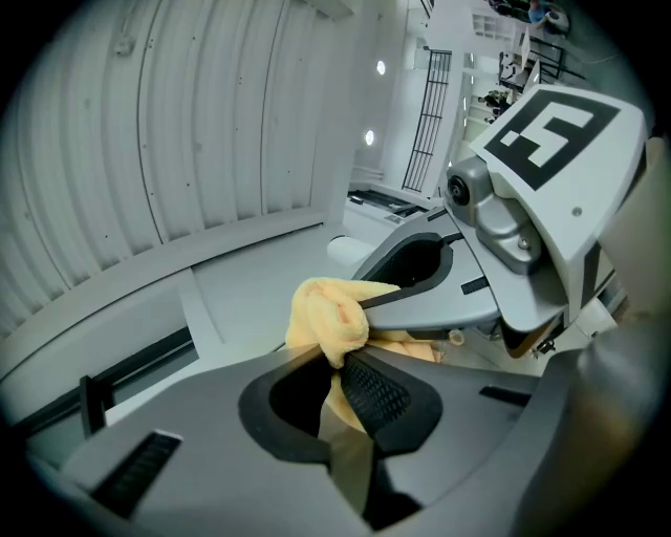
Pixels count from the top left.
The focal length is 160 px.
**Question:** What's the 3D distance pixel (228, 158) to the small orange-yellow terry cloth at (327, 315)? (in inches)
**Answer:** Approx. 46.7 inches

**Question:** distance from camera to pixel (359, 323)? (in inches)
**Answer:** Approx. 3.4 inches

